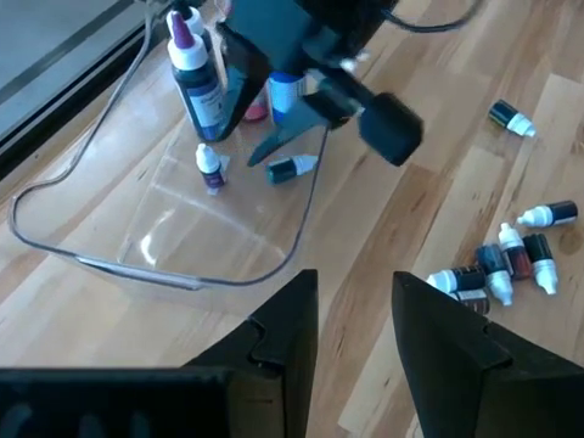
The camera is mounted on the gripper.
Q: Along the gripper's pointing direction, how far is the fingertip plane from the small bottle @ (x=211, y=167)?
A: About 9.1 in.
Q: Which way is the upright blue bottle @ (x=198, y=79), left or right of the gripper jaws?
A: Left.
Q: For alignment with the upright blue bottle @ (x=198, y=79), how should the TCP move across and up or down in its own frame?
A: 4.4 in to the left, 2.2 in up.
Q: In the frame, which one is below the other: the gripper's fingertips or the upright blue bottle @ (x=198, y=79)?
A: The gripper's fingertips.
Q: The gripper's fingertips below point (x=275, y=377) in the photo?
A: No.
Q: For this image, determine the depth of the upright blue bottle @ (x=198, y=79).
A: About 12.4 in.
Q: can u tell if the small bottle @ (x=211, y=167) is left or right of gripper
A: Left.
